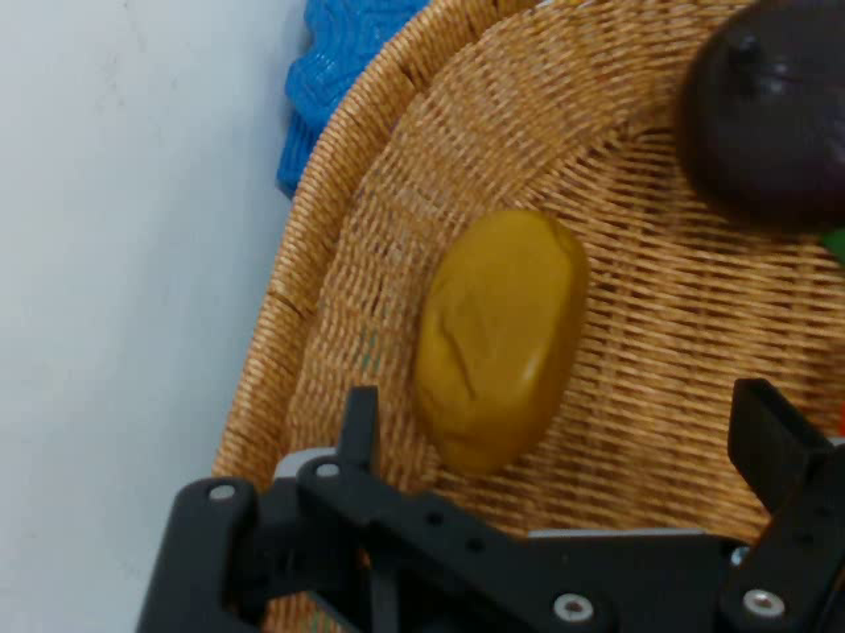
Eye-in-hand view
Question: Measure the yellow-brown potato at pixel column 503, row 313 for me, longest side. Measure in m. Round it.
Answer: ~0.09 m

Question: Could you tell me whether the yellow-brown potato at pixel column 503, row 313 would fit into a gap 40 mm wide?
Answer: no

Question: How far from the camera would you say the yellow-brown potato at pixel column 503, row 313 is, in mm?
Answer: ~256 mm

